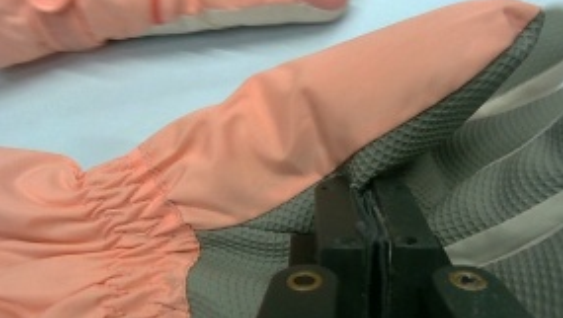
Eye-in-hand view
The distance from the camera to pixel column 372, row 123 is 10.7 centimetres.
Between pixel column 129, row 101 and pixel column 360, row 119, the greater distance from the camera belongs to pixel column 129, row 101.
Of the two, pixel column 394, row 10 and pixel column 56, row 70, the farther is pixel column 56, row 70.
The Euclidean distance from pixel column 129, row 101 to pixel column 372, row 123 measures 13.5 centimetres.
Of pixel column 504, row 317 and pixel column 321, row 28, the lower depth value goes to pixel column 504, row 317.
